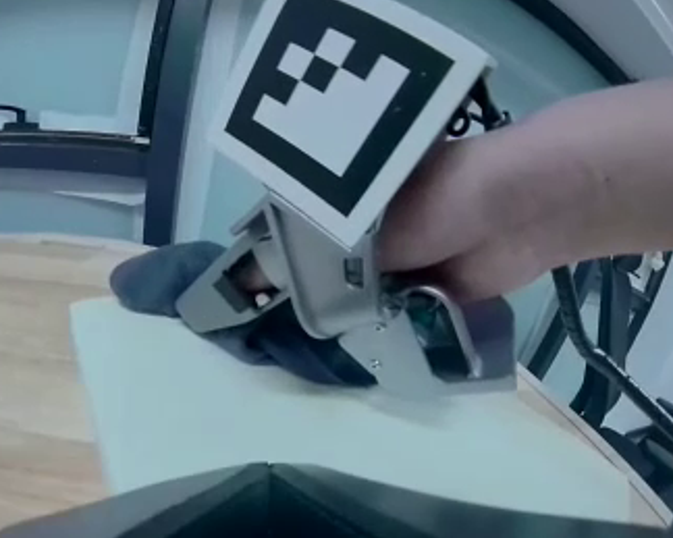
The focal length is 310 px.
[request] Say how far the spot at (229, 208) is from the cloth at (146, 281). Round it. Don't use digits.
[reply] Thirty inches.
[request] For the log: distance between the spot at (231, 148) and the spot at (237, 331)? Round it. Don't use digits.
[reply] Four inches.
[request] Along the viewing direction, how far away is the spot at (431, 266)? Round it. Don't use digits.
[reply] Six inches.
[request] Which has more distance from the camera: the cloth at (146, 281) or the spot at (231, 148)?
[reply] The cloth at (146, 281).
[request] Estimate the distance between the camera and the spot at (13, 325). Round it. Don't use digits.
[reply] Eight inches.
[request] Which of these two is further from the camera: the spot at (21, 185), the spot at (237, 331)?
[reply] The spot at (21, 185).
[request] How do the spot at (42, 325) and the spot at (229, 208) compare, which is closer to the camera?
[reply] The spot at (42, 325).
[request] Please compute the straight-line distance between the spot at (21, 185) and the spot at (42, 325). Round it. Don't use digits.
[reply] Thirty-two inches.
